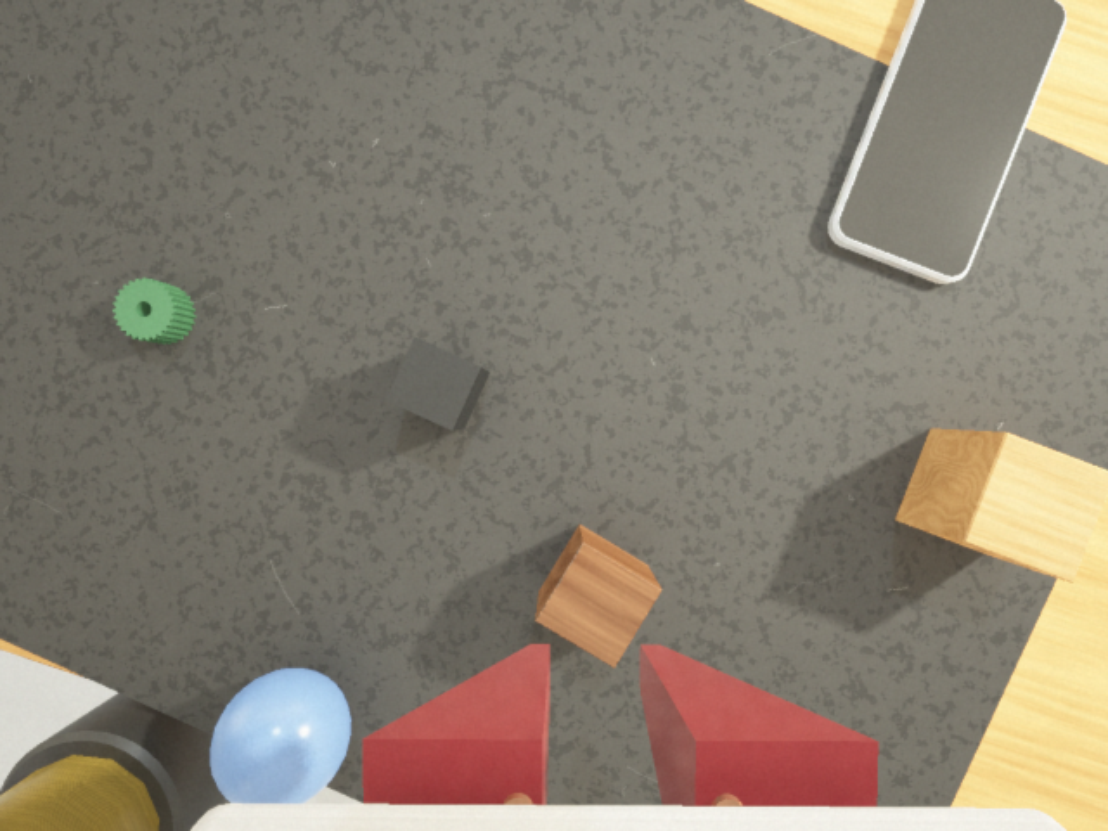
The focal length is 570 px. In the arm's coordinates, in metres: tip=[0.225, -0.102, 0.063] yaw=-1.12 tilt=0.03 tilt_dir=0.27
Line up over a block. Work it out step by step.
Block: at (596, 596)
Where the gripper would land: (582, 584)
Offset right in the image ≈ 0.007 m
Offset up in the image ≈ -0.004 m
Image right, in the arm's axes = (cos(yaw), sin(yaw)) = (cos(-1.12), sin(-1.12)) = (0.436, -0.900)
Image up, in the arm's axes = (-sin(yaw), cos(yaw)) = (0.900, 0.436)
Move = offset right × image right + offset up × image up = 0.007 × (0.436, -0.900) + (-0.004) × (0.900, 0.436) = (-0.001, -0.008) m
Target = tip + move = (0.225, -0.102) + (-0.001, -0.008) = (0.224, -0.110) m
Distance to move = √((-0.001)² + (-0.008)²) = 0.008 m
Lined up before the move (within 0.02 m)? 0.008 < 0.02, so yes
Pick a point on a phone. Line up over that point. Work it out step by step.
Phone: at (946, 132)
Where the gripper would land: (582, 584)
Offset right in the image ≈ 0.175 m
Offset up in the image ≈ 0.206 m
Image right, in the arm's axes = (cos(yaw), sin(yaw)) = (cos(-1.12), sin(-1.12)) = (0.436, -0.900)
Image up, in the arm's axes = (-sin(yaw), cos(yaw)) = (0.900, 0.436)
Move = offset right × image right + offset up × image up = 0.175 × (0.436, -0.900) + 0.206 × (0.900, 0.436) = (0.262, -0.068) m
Target = tip + move = (0.225, -0.102) + (0.262, -0.068) = (0.487, -0.170) m
Distance to move = √(0.262² + (-0.068)²) = 0.271 m
Lined up before the move (within 0.02 m)? 0.271 ≥ 0.02, so no
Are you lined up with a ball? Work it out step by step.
Ball: at (281, 738)
Where the gripper would land: (582, 584)
Offset right in the image ≈ -0.123 m
Offset up in the image ≈ -0.058 m
Image right, in the arm's axes = (cos(yaw), sin(yaw)) = (cos(-1.12), sin(-1.12)) = (0.436, -0.900)
Image up, in the arm's axes = (-sin(yaw), cos(yaw)) = (0.900, 0.436)
Move = offset right × image right + offset up × image up = -0.123 × (0.436, -0.900) + (-0.058) × (0.900, 0.436) = (-0.106, 0.085) m
Target = tip + move = (0.225, -0.102) + (-0.106, 0.085) = (0.119, -0.017) m
Distance to move = √((-0.106)² + 0.085²) = 0.136 m
Lined up (within 0.02 m)? 0.136 ≥ 0.02, so no
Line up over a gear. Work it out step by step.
Gear: at (154, 312)
Where the gripper would land: (582, 584)
Offset right in the image ≈ -0.198 m
Offset up in the image ≈ 0.121 m
Image right, in the arm's axes = (cos(yaw), sin(yaw)) = (cos(-1.12), sin(-1.12)) = (0.436, -0.900)
Image up, in the arm's axes = (-sin(yaw), cos(yaw)) = (0.900, 0.436)
Move = offset right × image right + offset up × image up = -0.198 × (0.436, -0.900) + 0.121 × (0.900, 0.436) = (0.023, 0.231) m
Target = tip + move = (0.225, -0.102) + (0.023, 0.231) = (0.248, 0.129) m
Distance to move = √(0.023² + 0.231²) = 0.232 m
Lined up before the move (within 0.02 m)? 0.232 ≥ 0.02, so no
